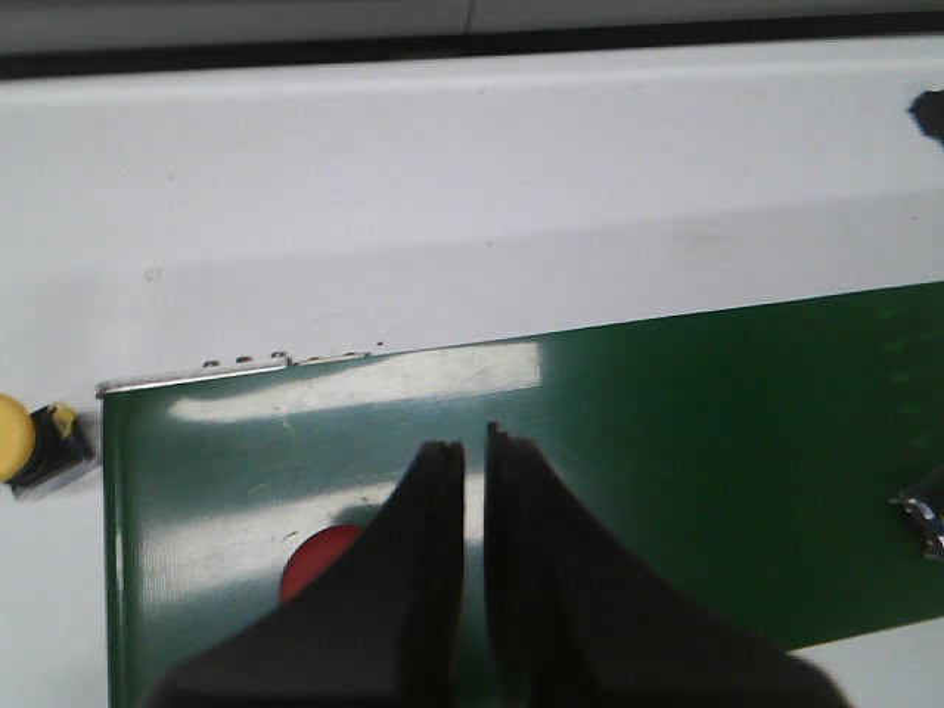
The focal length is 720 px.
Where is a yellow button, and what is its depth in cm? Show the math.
Position in the image: (18, 434)
Opposite edges: (17, 401), (17, 472)
Apparent size = 472 - 401 = 71 px
Actual size ≈ 2.8 cm
Depth = focal length * actual size / apparent size = 720 * 2.8 / 71 = 28.4 cm
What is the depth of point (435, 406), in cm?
31.0
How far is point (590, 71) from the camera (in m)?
0.441
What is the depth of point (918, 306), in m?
0.342
